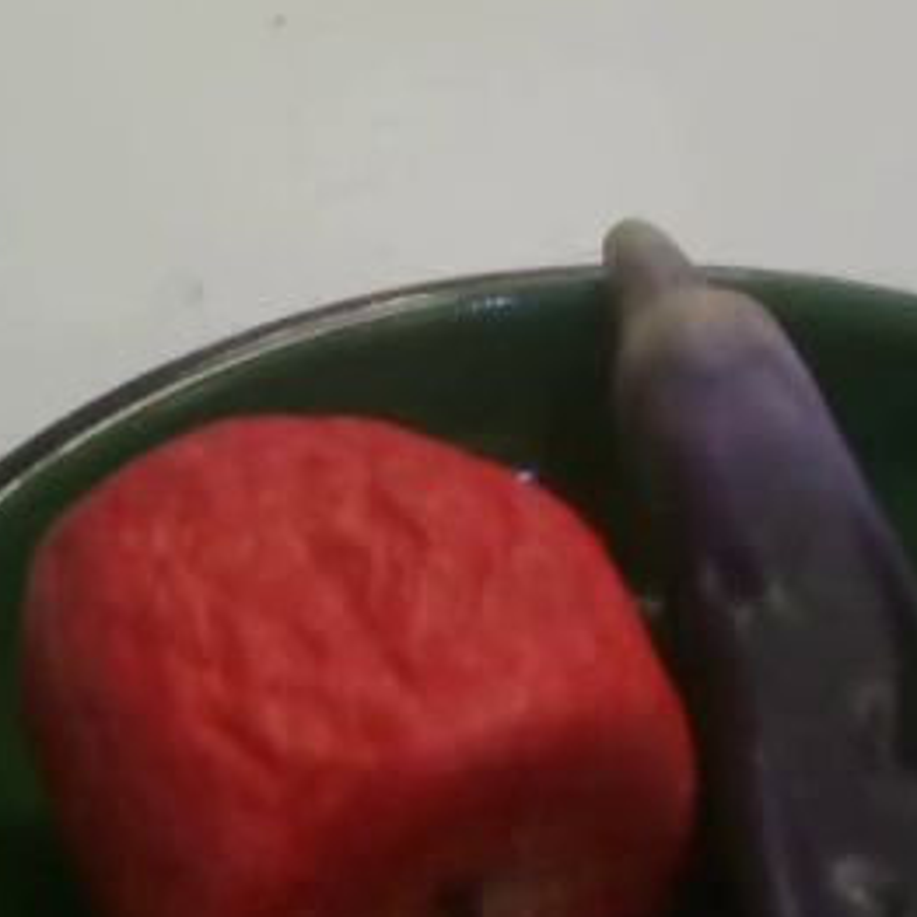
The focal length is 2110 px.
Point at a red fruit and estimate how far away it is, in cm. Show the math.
Location: (358, 733)
Opposite edges: (83, 871), (632, 609)
Apparent span = sqrt((632 - 83)^2 + (871 - 609)^2) = 608 px
Real span: about 6.3 cm
Depth = focal length * real span / apparent span = 2110 * 6.3 / 608 = 21.9 cm
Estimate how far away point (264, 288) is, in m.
0.35
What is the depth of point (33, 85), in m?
0.38
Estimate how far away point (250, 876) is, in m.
0.20
